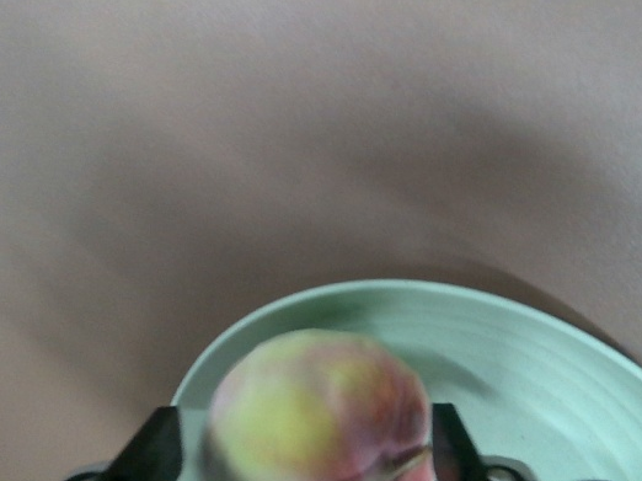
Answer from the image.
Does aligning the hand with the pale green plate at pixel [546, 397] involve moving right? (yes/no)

Yes

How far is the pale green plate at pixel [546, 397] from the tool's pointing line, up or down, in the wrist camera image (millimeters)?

9 millimetres up

